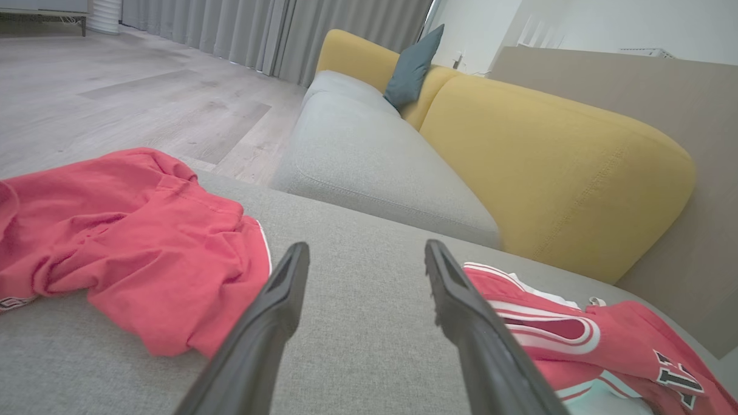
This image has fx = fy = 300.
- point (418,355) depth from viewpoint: 24.6 centimetres
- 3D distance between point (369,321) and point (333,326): 3.5 centimetres
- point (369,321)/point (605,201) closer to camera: point (369,321)
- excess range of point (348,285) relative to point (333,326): 4.8 centimetres
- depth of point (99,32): 240.7 centimetres
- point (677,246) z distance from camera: 68.1 centimetres
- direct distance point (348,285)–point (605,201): 63.1 centimetres
